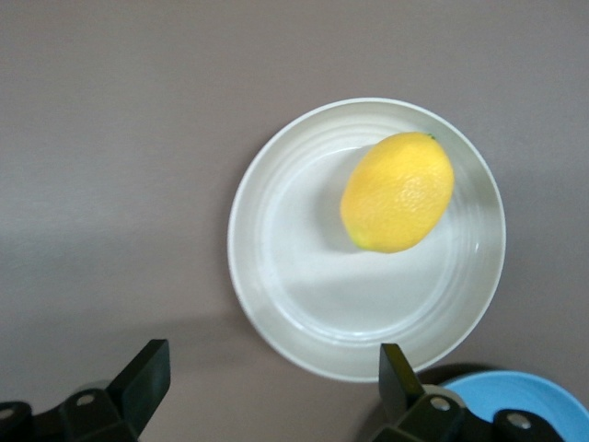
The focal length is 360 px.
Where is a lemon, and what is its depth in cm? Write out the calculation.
Position in the image: (398, 193)
Edge pixels: (353, 243), (439, 145)
Size in the image = √((439 − 353)² + (243 − 145)²) = 130 px
True size ≈ 7.7 cm
Distance from the camera = focal length × true size / size in the image = 360 × 7.7 / 130 = 21.3 cm
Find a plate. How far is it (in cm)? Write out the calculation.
Position in the image: (324, 299)
Edge pixels: (231, 275), (500, 202)
Size in the image = √((500 − 231)² + (275 − 202)²) = 279 px
True size ≈ 19.5 cm
Distance from the camera = focal length × true size / size in the image = 360 × 19.5 / 279 = 25.2 cm
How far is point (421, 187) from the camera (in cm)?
20.1
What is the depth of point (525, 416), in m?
0.096
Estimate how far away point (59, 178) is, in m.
0.244
